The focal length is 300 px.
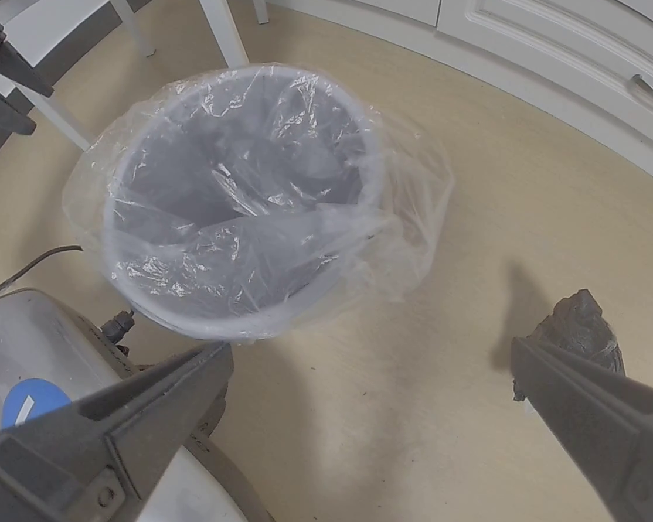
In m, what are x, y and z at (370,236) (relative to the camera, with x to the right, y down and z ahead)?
(0.027, -0.014, 0.185)

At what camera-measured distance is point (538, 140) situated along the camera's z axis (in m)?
0.43

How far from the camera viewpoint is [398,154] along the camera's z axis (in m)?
0.20

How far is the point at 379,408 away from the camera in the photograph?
1.252 feet

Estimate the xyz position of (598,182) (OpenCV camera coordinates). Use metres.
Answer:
(0.479, -0.117, 0.398)

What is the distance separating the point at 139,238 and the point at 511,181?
0.51m

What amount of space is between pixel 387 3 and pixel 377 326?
0.58 m

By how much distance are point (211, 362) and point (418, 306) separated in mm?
358

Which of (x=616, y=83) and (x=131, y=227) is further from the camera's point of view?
(x=616, y=83)

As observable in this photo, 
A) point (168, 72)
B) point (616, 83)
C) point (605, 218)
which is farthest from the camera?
point (168, 72)

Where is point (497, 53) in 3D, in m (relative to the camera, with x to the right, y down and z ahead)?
(0.296, -0.353, 0.394)

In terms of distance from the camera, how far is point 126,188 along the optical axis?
0.762 ft

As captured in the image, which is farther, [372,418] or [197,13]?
[197,13]

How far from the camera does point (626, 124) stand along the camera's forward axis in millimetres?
336

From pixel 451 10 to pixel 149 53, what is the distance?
2.488 feet

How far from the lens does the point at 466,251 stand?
41.3 cm

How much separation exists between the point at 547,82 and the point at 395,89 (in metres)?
0.29

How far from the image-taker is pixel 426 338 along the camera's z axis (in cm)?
39.5

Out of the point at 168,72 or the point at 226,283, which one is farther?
the point at 168,72

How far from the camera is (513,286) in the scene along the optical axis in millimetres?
390

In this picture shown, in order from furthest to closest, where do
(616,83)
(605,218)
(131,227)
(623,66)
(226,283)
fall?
(605,218) > (616,83) > (623,66) > (131,227) > (226,283)

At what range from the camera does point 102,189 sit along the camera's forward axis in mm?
231

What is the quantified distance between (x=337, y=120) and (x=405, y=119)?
0.31 m
